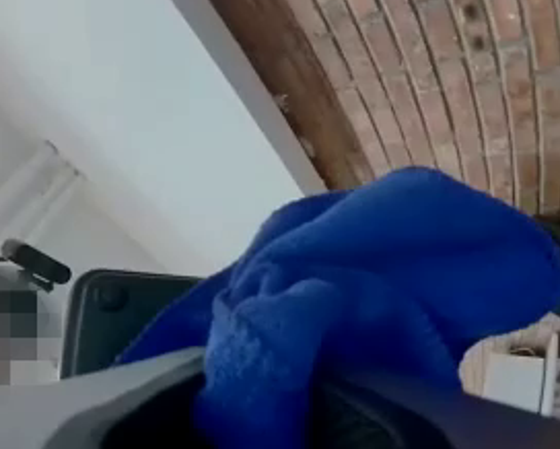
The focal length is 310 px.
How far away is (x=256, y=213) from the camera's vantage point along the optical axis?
0.984 metres

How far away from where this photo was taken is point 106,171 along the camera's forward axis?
50.47 inches

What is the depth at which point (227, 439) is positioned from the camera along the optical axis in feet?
0.262

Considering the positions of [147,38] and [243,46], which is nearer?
[147,38]

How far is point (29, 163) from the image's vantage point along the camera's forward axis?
1.314 meters

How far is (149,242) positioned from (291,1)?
63.21 inches

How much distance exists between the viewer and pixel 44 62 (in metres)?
0.807

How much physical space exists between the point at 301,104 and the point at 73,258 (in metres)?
1.657

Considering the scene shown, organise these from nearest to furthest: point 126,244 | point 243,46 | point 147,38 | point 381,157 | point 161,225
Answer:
1. point 147,38
2. point 243,46
3. point 381,157
4. point 161,225
5. point 126,244

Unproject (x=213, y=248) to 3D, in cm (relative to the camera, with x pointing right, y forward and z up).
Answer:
(-30.3, 139.1, -11.0)

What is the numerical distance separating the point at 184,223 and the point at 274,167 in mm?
683

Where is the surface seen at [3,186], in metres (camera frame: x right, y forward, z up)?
(-1.387, 1.220, 0.167)

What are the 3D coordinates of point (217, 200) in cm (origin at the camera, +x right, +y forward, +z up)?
(-21.1, 102.6, 7.8)

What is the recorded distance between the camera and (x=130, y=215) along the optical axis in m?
1.571

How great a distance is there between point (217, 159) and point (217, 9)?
0.393 meters

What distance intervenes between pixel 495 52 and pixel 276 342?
64.4cm

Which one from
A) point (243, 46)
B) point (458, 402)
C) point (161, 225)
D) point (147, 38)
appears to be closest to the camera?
point (458, 402)

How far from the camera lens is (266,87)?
0.754 m

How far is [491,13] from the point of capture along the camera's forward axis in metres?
0.411

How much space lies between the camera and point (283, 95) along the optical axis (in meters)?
0.756

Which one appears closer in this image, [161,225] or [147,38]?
[147,38]

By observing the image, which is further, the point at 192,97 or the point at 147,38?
the point at 192,97

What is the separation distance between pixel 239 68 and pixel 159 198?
756mm
